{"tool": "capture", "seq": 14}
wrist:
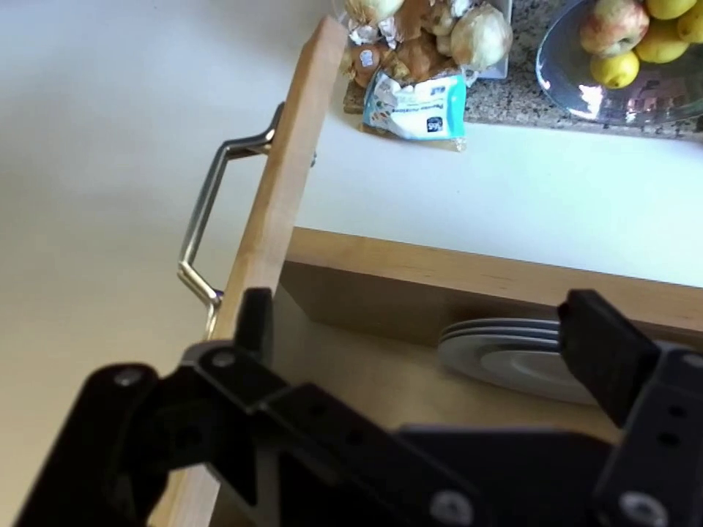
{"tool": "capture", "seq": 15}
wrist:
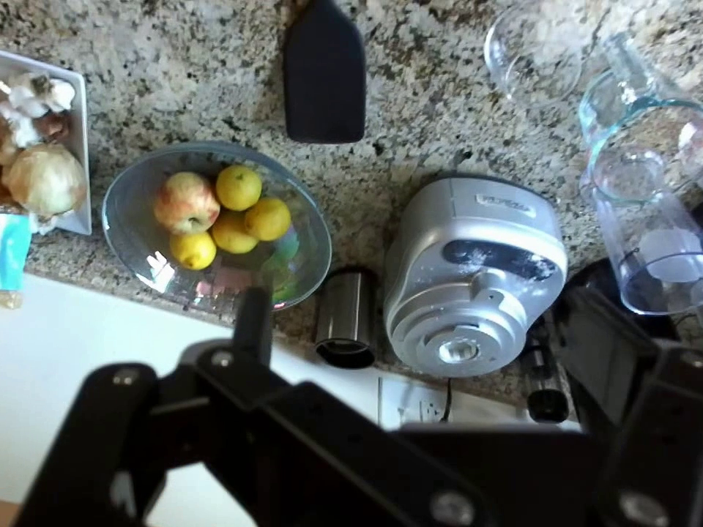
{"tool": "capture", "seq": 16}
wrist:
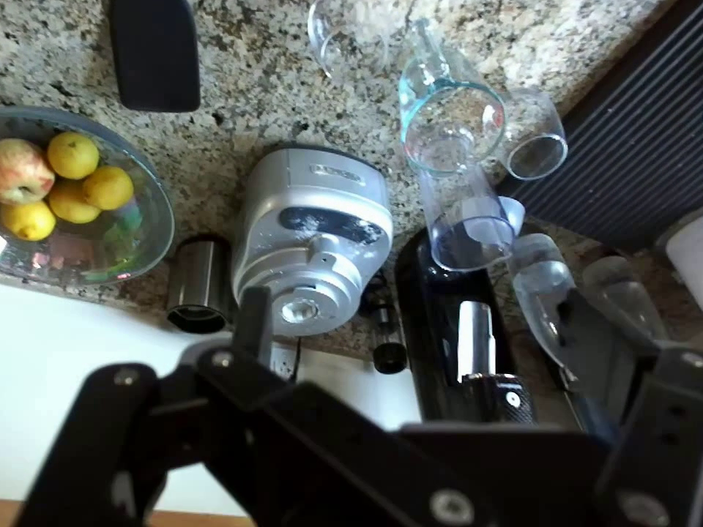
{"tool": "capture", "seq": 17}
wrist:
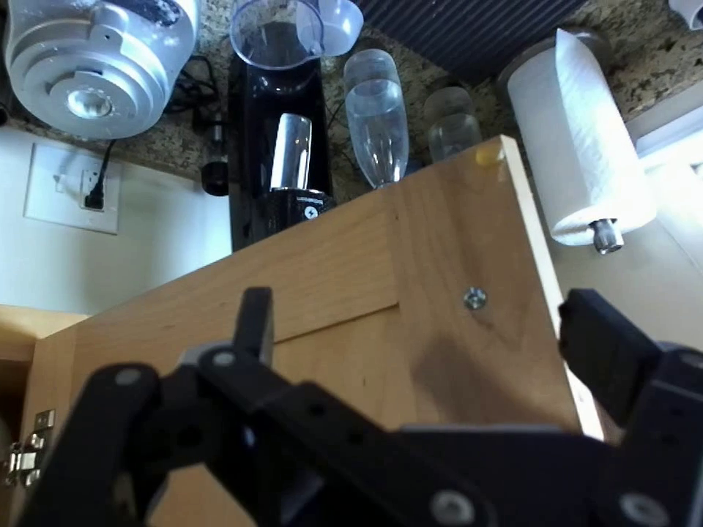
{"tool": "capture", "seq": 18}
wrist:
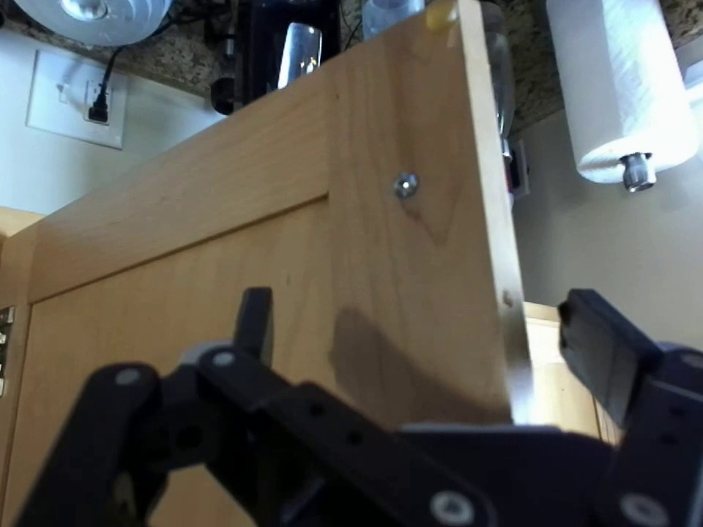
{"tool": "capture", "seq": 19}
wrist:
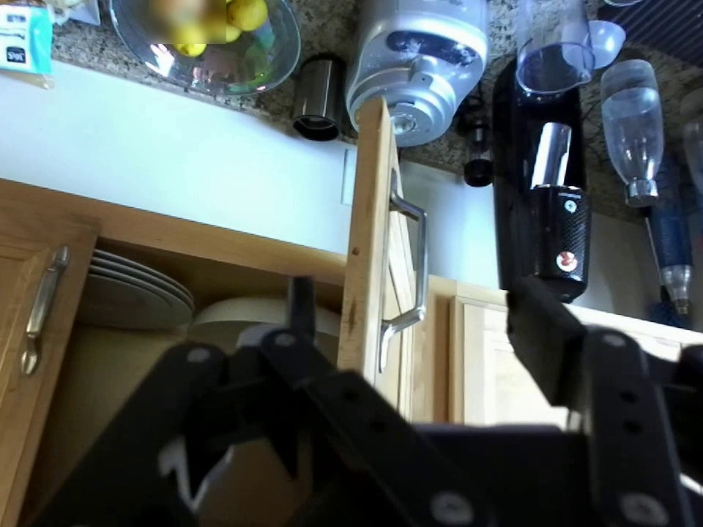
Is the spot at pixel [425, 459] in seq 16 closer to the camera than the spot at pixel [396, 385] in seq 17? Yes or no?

yes

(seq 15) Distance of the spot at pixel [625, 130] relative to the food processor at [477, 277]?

249 mm

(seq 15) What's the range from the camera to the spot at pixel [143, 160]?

620 mm

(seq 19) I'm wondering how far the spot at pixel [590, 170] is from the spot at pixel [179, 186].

876 mm

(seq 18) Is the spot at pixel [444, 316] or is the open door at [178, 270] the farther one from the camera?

the open door at [178, 270]

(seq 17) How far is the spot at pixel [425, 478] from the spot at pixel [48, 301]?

751 mm

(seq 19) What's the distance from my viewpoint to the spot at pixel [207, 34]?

893 mm

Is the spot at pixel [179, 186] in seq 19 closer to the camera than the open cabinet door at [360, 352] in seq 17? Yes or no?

no

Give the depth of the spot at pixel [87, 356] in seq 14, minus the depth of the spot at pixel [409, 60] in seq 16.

283 mm

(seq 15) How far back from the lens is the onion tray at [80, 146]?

673 mm

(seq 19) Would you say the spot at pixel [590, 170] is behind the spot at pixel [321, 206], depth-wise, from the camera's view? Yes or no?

yes

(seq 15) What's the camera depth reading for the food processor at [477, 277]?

656 mm

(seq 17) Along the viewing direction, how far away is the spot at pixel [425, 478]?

74 mm

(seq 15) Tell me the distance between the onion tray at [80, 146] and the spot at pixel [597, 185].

652 mm

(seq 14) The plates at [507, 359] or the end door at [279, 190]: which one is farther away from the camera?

the plates

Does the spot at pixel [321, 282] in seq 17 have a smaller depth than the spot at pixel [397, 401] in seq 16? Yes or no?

yes

